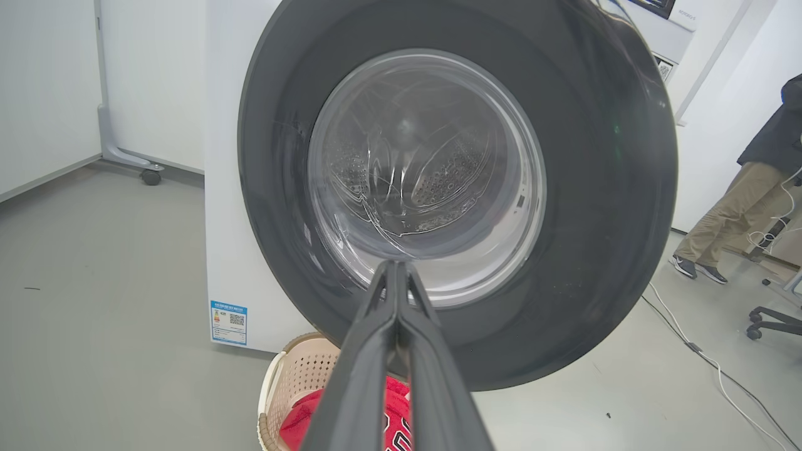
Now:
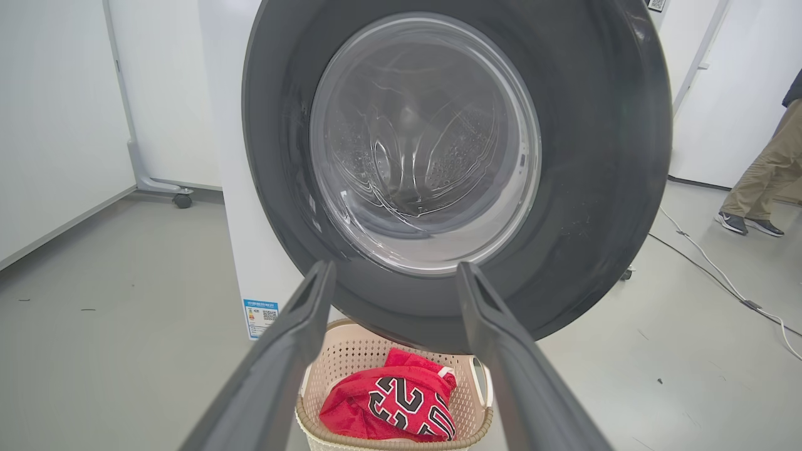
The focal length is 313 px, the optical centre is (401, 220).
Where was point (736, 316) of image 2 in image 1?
[680, 358]
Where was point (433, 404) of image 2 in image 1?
[398, 430]
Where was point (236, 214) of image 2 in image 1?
[216, 212]
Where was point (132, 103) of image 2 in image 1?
[110, 66]
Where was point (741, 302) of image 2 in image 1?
[685, 344]
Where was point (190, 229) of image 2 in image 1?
[156, 210]
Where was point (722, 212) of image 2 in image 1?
[676, 255]
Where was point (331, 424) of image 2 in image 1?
[290, 441]
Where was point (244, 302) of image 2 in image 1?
[211, 303]
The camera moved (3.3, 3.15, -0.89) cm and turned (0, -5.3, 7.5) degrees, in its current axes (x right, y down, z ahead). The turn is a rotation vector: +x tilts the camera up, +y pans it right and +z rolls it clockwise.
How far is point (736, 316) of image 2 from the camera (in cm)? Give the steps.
In image 1: (680, 358)
Lens distortion: too large to triangulate
Estimated depth ≈ 97.4 cm
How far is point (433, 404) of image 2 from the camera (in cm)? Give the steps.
In image 1: (398, 430)
Lens distortion: small
Corrected for the turn = (398, 430) rotated by (0, 5.3, -7.5) degrees = (455, 428)
Shift in y = 428 - 404 = 24 px
Pixels from centre = 428 - 220 = 208 px
Depth = (focal length · move down - pixels from centre · move ahead) / shift = (313 · 3.15 - 208 · (-0.89)) / 24 = (985.95 - (-185.12)) / 24 = 1171.07 / 24 = 48.8 cm
